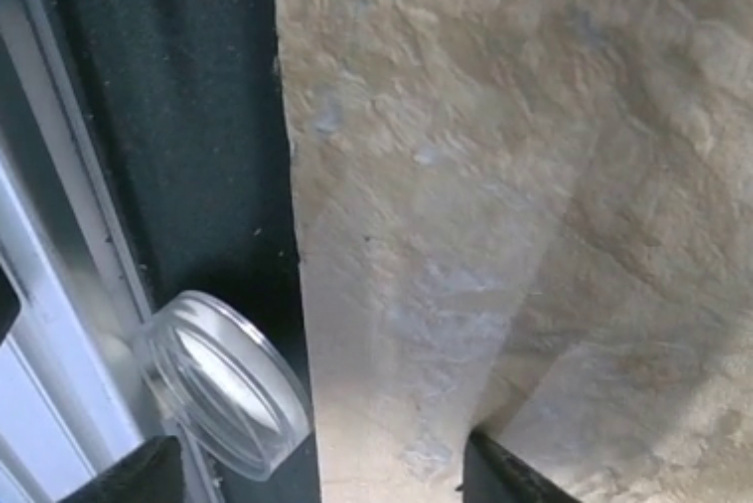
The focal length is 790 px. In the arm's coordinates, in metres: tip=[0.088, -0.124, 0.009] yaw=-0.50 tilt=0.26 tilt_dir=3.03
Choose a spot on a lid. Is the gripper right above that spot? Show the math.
Lid: at (217, 374)
Going straight down, the gripper lands at: (328, 417)
Gap right in the picture: about -0.024 m
Gap up in the picture: about 0.002 m
Picture right, in the arm's axes = (cos(yaw), sin(yaw)) = (cos(-0.50), sin(-0.50)) = (0.878, -0.479)
Picture up, in the arm's axes = (-sin(yaw), cos(yaw)) = (0.479, 0.878)
Move = gap right * picture right + gap up * picture up = -0.024 * (0.878, -0.479) + 0.002 * (0.479, 0.878) = (-0.020, 0.013) m
New position = tip + move = (0.088, -0.124) + (-0.020, 0.013) = (0.068, -0.111) m
Distance to move = sqrt((-0.020)^2 + 0.013^2) = 0.024 m
Lined up (within 0.02 m)? 0.024 >= 0.02, so no
